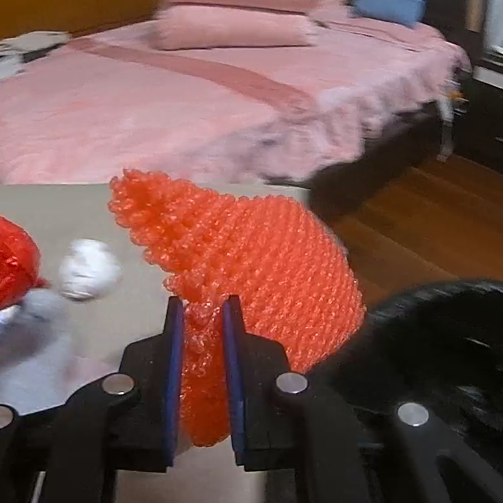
**Based on this photo, what's the distance between the black bag @ [493, 380] and the crumpled white paper ball @ [86, 270], in centimetres? Number only.**
41.7

**From this photo, how wide is the crumpled white paper ball @ [86, 270], in centimetres? Number only.**
5.4

**How far is the crumpled white paper ball @ [86, 270] from me, looking through this camera, in centimetres? Number only.**
33.8

